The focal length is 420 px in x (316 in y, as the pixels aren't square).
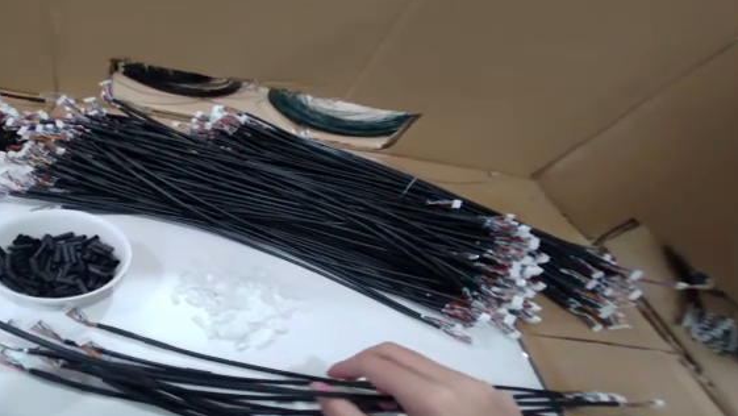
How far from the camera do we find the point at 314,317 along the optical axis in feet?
1.268

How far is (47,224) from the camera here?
299 millimetres

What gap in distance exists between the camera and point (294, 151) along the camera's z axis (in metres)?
0.537

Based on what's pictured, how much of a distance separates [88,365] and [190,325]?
3.66 inches

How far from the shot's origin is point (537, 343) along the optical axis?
1.603 feet

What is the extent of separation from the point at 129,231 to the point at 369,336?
0.258 meters

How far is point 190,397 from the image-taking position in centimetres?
26.2

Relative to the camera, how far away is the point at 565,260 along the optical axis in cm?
57.9

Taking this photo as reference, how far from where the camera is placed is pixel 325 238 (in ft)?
1.494

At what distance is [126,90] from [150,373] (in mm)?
509

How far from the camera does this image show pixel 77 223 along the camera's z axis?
0.309 m

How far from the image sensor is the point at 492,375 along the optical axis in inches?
17.07

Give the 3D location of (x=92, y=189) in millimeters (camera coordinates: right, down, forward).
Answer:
(-259, -33, 357)

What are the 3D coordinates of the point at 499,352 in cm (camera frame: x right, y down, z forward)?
(11.5, 18.1, 46.4)

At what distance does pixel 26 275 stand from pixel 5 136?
0.235 metres

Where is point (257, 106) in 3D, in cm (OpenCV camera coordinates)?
(-16.1, -20.7, 65.5)
